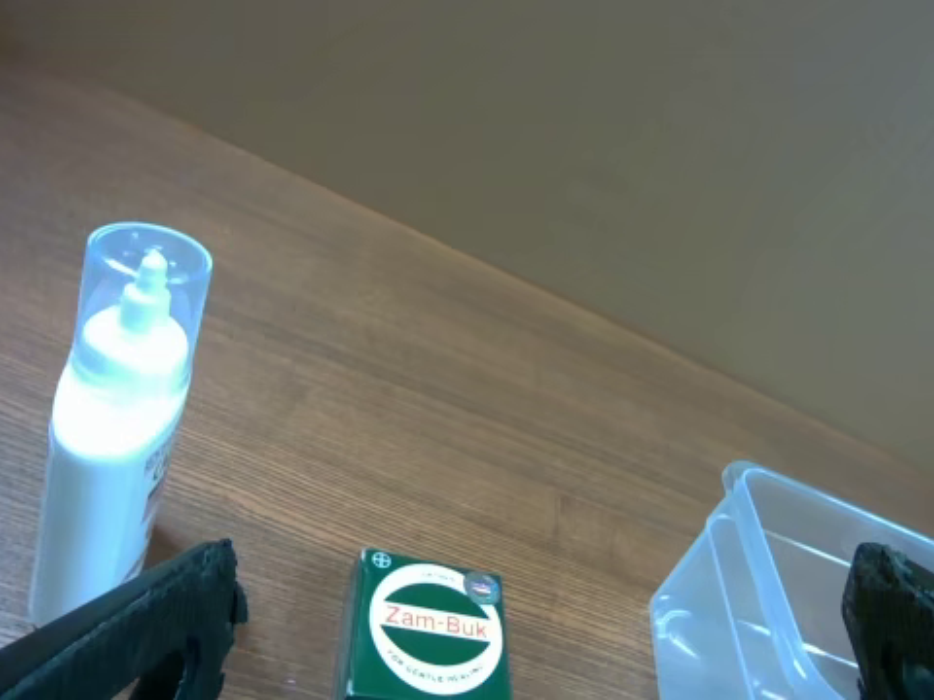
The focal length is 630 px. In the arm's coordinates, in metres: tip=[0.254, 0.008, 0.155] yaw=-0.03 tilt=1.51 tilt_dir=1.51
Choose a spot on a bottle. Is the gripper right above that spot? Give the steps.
Bottle: at (123, 385)
Spot straight below the gripper: below the image
Offset right in the image ≈ -0.092 m
Offset up in the image ≈ 0.067 m
Image right, in the arm's axes = (cos(yaw), sin(yaw)) = (cos(-0.03), sin(-0.03)) = (1.000, -0.030)
Image up, in the arm's axes = (-sin(yaw), cos(yaw)) = (0.030, 1.000)
Move = offset right * image right + offset up * image up = -0.092 * (1.000, -0.030) + 0.067 * (0.030, 1.000) = (-0.090, 0.070) m
Goal = tip + move = (0.254, 0.008) + (-0.090, 0.070) = (0.164, 0.078) m
Distance to move = sqrt((-0.090)^2 + 0.070^2) = 0.114 m
Lined up (within 0.02 m)? 0.114 >= 0.02, so no
